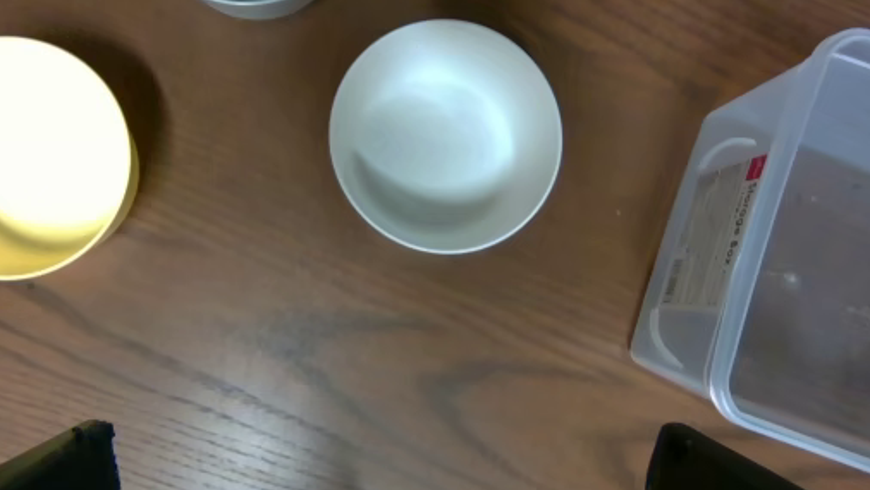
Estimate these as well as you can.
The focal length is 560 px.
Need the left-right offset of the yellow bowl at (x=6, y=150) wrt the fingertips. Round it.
Left by 21cm

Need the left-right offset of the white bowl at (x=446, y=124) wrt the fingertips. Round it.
Right by 4cm

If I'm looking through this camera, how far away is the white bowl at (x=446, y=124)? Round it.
33cm

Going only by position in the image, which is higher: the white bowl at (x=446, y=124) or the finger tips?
The white bowl at (x=446, y=124)

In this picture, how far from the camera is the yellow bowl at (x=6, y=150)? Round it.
31cm

